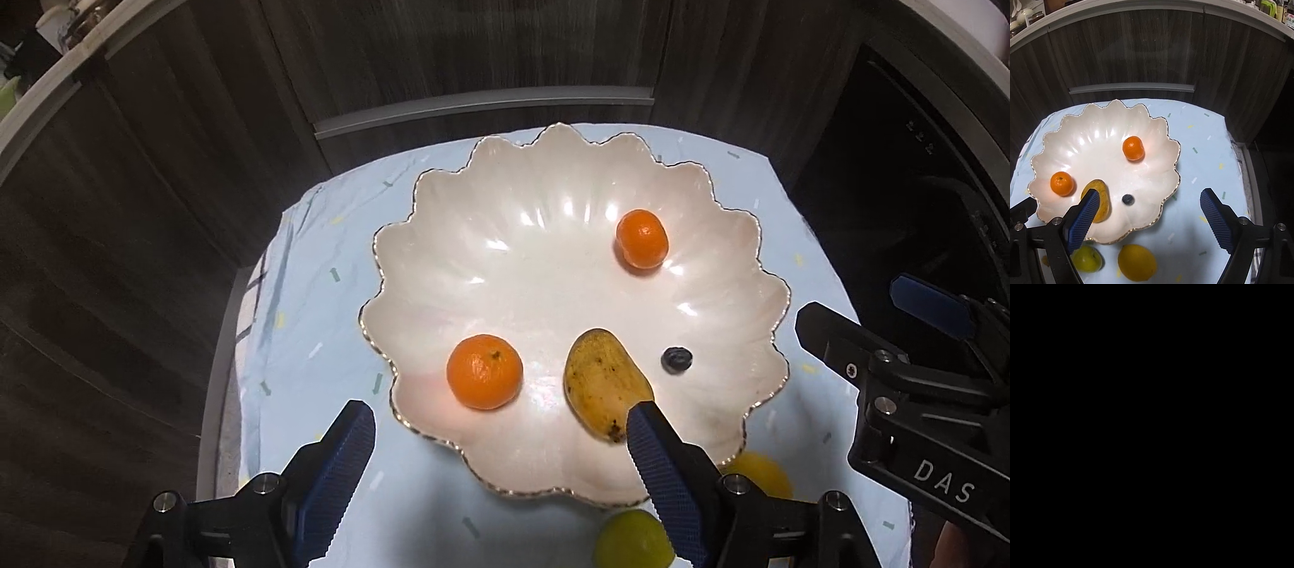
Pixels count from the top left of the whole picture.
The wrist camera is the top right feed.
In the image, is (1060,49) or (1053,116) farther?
(1060,49)

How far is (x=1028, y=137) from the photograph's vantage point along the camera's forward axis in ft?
2.38

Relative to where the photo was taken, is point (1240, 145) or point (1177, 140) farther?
point (1240, 145)

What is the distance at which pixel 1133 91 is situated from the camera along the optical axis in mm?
619

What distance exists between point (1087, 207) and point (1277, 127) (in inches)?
29.45

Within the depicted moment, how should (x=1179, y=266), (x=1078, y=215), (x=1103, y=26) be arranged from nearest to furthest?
1. (x=1078, y=215)
2. (x=1179, y=266)
3. (x=1103, y=26)

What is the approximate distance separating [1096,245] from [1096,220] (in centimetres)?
5.3

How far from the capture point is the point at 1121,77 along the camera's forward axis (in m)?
0.57

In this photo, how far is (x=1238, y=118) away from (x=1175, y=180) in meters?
0.64

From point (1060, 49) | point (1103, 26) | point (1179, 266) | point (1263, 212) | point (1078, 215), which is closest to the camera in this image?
point (1078, 215)

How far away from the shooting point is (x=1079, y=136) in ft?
1.03

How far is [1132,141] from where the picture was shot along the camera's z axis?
27.2 centimetres

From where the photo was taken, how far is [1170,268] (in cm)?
17.3

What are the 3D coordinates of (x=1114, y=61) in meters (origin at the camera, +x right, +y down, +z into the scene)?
(-0.146, -0.315, 0.513)

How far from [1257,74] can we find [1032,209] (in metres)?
0.75

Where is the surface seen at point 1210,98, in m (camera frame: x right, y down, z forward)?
(0.260, -0.195, 0.607)

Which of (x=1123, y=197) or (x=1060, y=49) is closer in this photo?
(x=1123, y=197)

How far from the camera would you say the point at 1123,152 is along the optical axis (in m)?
0.28

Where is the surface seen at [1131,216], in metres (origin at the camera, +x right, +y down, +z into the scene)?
(-0.033, 0.120, 0.218)

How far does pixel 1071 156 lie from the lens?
0.978 feet

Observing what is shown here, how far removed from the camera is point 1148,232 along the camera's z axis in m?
0.21

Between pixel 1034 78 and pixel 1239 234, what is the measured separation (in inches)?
35.34

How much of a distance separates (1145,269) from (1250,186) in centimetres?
82.4
